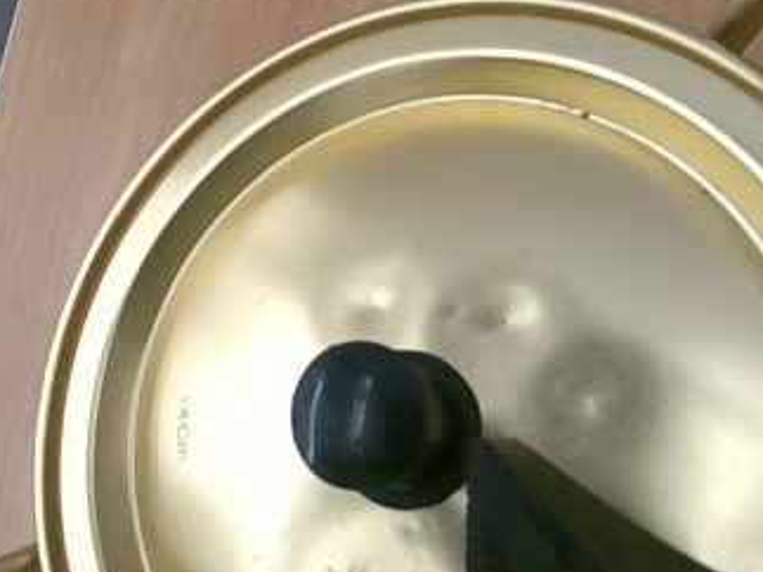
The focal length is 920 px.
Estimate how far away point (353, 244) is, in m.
0.185
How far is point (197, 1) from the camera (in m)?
0.318
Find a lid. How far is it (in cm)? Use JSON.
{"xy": [561, 199], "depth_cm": 17.0}
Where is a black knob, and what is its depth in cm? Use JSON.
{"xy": [381, 419], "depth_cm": 13.8}
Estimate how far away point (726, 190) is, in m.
0.156
